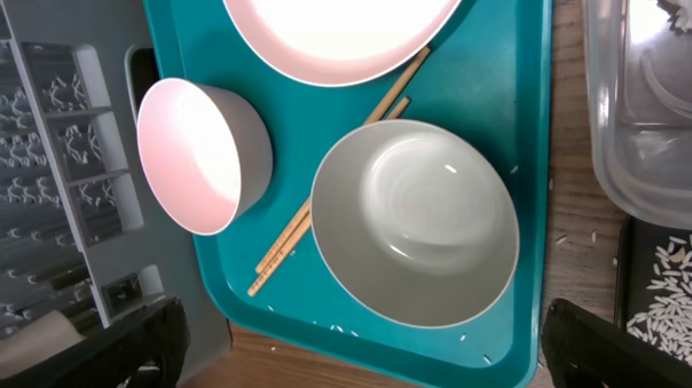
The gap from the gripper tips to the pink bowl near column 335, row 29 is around 19.6 cm.
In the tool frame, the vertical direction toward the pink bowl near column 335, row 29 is up.
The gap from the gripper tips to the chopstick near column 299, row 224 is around 21.1 cm.
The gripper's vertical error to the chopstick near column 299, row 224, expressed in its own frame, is 8.5 cm down.
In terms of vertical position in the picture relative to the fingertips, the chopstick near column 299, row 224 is further up.
